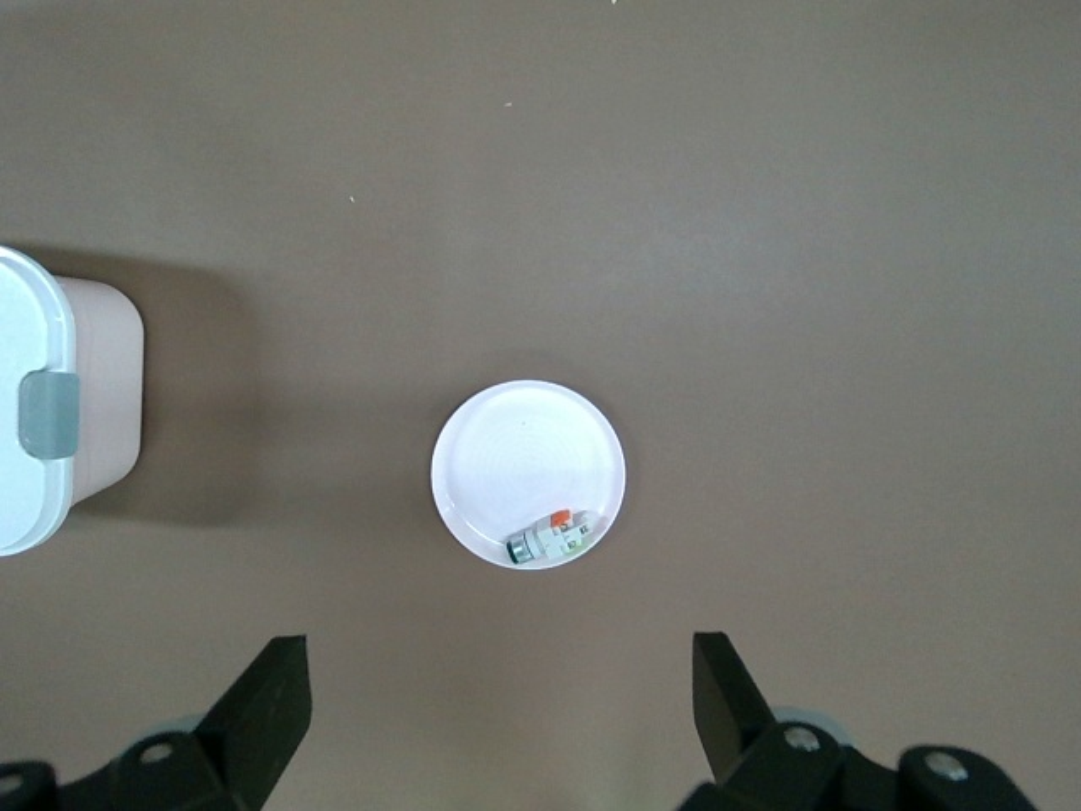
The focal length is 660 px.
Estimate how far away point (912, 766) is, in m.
0.10
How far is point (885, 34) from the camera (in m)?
0.57
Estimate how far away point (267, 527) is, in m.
0.65
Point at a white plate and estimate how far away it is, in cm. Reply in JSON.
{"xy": [527, 451], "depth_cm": 62.7}
